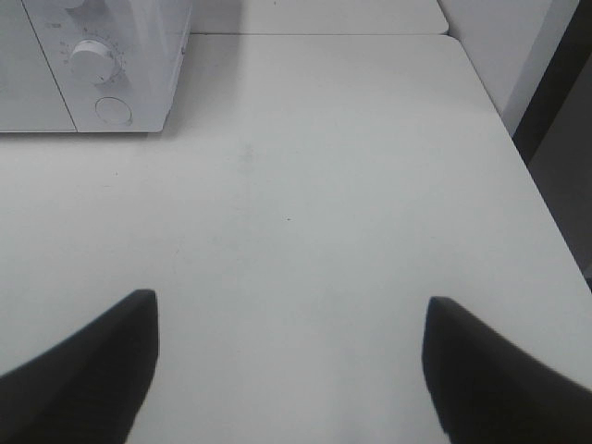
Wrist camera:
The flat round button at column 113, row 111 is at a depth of forty-eight centimetres.
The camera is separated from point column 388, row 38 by sixty-eight centimetres.
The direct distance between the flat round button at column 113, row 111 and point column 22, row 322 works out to twenty-two centimetres.
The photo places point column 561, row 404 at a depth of eight centimetres.
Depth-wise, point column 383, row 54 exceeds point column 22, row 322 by twenty-eight centimetres.
